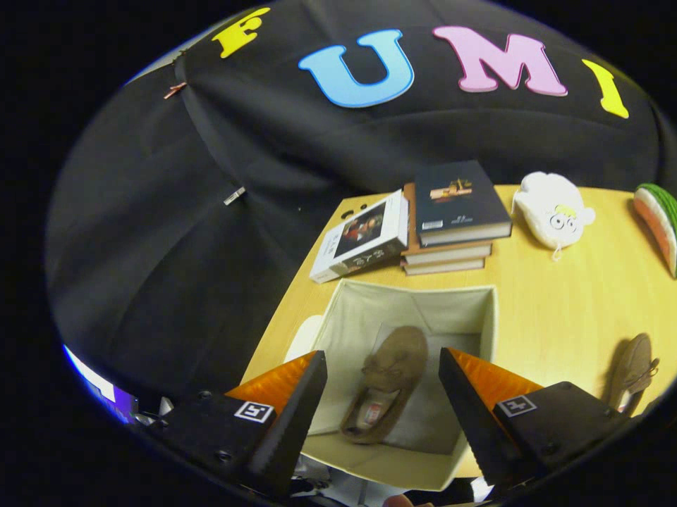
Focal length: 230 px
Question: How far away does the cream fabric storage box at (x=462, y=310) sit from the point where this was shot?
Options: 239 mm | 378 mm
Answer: 239 mm

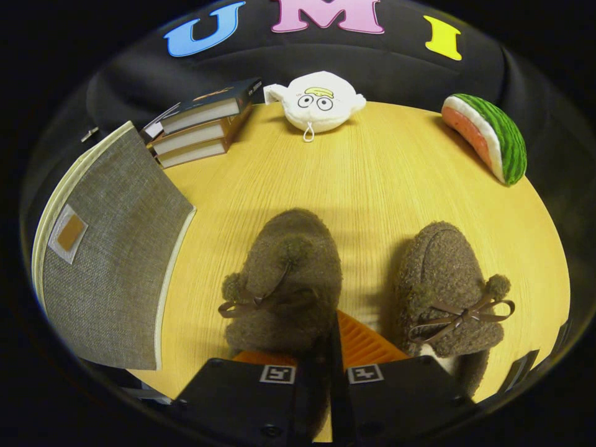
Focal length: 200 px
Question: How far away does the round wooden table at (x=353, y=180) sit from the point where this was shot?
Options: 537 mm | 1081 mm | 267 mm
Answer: 267 mm

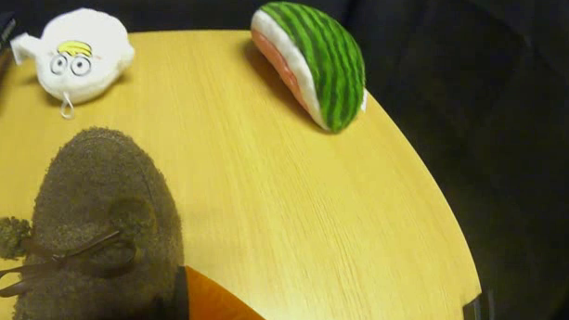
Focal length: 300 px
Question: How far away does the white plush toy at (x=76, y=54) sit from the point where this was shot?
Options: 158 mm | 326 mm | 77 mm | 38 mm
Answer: 326 mm

